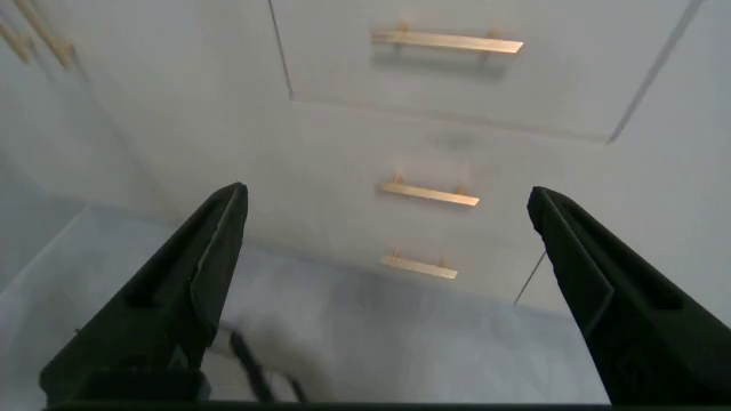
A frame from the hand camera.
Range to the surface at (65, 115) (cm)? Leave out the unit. 70.1
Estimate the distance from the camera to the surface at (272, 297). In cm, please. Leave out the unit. 89.2
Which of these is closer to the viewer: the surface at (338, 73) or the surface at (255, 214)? surface at (338, 73)
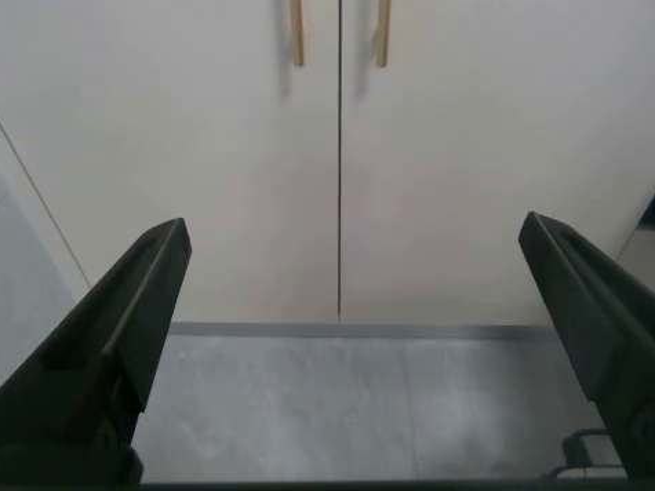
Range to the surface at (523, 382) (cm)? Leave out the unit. 78.5
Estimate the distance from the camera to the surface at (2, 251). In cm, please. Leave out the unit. 56.6
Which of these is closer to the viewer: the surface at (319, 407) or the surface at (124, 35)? surface at (124, 35)
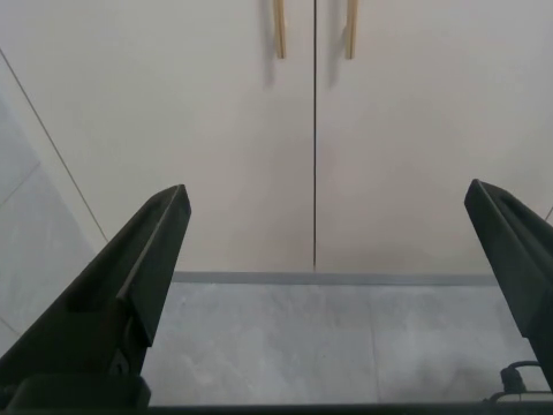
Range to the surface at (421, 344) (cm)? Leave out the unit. 73.7
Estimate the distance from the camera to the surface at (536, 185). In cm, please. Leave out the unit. 55.5
